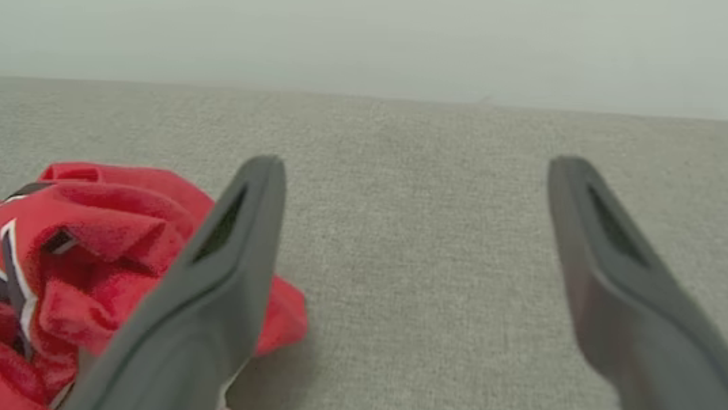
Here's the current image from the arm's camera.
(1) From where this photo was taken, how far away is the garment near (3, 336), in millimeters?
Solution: 213 mm
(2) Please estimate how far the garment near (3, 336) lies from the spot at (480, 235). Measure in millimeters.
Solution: 228 mm
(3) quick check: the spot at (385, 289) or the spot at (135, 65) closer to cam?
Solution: the spot at (385, 289)
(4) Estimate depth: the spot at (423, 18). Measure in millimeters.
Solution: 637 mm
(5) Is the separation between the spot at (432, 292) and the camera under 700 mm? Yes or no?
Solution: yes
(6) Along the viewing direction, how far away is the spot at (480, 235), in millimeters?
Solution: 360 mm
